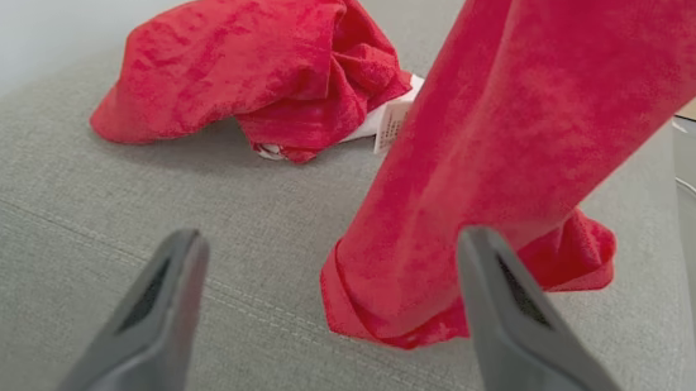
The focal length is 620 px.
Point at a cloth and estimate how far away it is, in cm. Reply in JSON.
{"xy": [268, 55], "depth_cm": 37.3}
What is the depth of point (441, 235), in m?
0.23
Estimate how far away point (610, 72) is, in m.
0.17
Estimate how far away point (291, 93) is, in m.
0.38
